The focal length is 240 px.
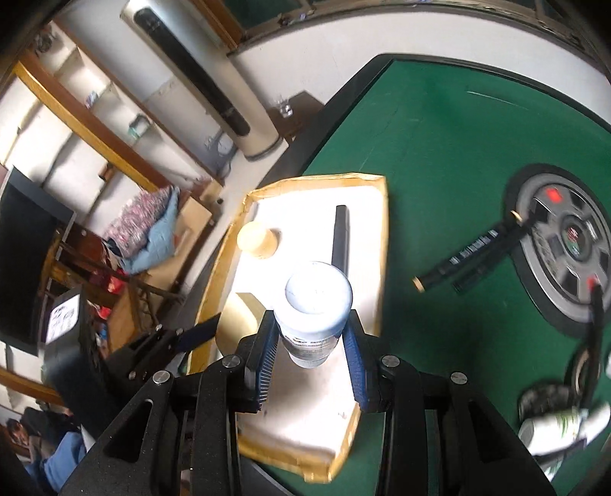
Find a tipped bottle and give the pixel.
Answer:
(561, 427)

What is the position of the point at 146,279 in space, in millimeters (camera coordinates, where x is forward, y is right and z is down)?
(1141, -940, 125)

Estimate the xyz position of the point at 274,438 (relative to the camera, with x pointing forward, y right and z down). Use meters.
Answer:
(0.173, -0.031, 0.171)

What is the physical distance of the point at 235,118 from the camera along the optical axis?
1309 millimetres

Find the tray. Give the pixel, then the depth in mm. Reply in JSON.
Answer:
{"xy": [306, 419], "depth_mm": 174}

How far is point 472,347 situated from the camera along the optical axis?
0.490ft

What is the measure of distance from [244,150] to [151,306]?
1265 millimetres

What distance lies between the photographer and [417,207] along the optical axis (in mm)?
222

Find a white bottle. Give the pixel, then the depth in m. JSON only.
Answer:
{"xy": [317, 301], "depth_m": 0.087}

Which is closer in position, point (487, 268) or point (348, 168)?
point (487, 268)

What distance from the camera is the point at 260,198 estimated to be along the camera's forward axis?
0.275 metres

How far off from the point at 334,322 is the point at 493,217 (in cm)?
21.5

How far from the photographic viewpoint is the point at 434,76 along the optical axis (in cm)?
30.3

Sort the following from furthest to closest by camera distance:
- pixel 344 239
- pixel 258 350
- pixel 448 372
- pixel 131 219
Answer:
pixel 131 219 > pixel 344 239 > pixel 448 372 > pixel 258 350

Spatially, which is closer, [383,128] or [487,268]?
[487,268]

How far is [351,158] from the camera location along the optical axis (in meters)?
0.287

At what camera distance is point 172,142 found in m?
1.243

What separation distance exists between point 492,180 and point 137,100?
167.6cm

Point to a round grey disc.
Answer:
(564,244)

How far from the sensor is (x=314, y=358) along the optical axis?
0.112m

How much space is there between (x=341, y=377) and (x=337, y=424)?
44 millimetres
